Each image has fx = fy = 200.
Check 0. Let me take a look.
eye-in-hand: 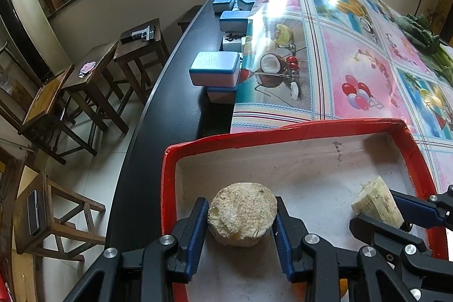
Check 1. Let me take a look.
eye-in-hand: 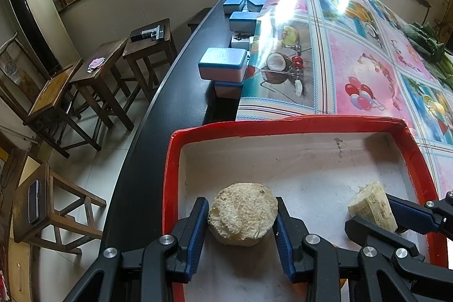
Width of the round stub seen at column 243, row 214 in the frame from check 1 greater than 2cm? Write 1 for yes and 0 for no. 1
